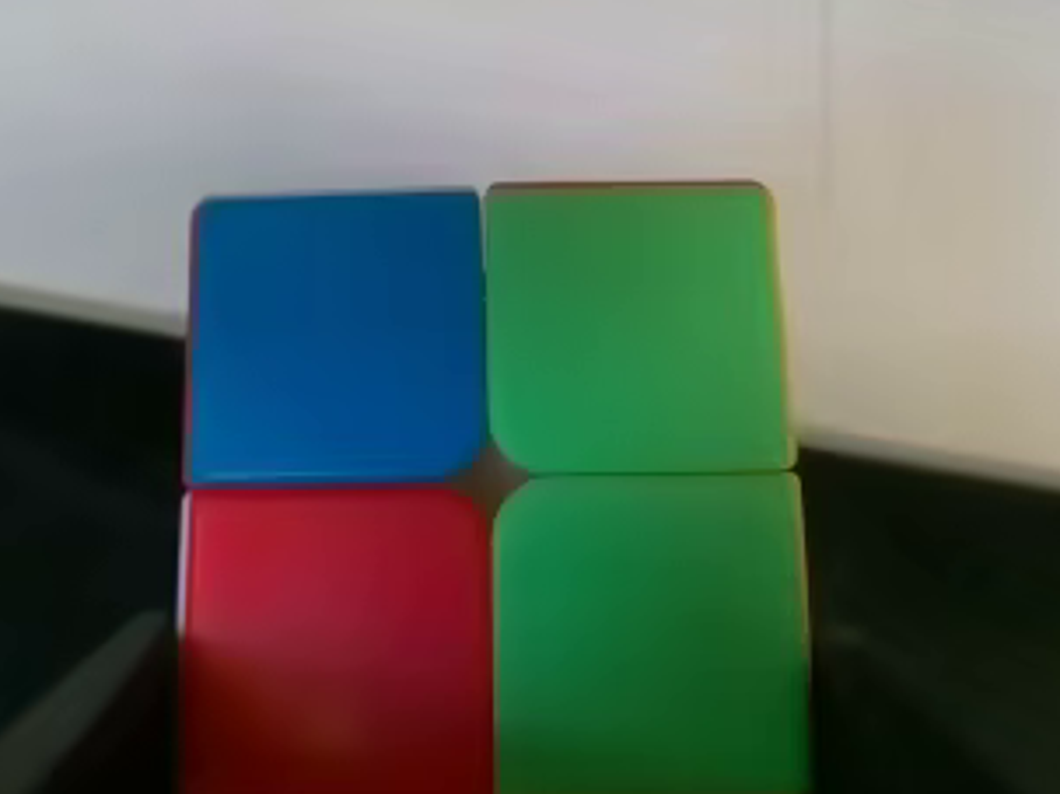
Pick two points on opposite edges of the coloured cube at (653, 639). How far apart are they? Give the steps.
Physical size ≈ 2.3 cm
Endpoints: (494, 643), (805, 637)
Apparent size = √((805 - 494)² + (643 - 637)²) = 311 px
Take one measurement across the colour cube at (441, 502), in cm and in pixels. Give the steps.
Physical size ≈ 4.7 cm
Endpoints: (188, 507), (797, 495)
Apparent size = √((797 - 188)² + (507 - 495)²) = 609 px
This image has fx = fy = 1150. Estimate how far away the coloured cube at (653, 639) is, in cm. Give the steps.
Distance = focal length × physical size / apparent size = 1150 × 2.3 / 311 = 8.5 cm
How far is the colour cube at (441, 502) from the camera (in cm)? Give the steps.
Distance = focal length × physical size / apparent size = 1150 × 4.7 / 609 = 8.9 cm
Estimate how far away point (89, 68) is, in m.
0.249
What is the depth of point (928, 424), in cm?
25.8
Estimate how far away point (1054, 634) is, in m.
0.336
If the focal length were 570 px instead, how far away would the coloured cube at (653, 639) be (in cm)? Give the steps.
Distance = focal length × physical size / apparent size = 570 × 2.3 / 311 = 4.2 cm
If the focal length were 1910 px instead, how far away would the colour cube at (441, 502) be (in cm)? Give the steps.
Distance = focal length × physical size / apparent size = 1910 × 4.7 / 609 = 14.7 cm
